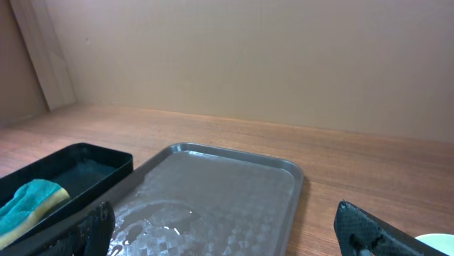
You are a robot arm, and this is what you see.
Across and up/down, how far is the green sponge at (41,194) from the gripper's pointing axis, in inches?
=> left 11.8 in and down 7.2 in
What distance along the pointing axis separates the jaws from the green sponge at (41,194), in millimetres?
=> 218 mm
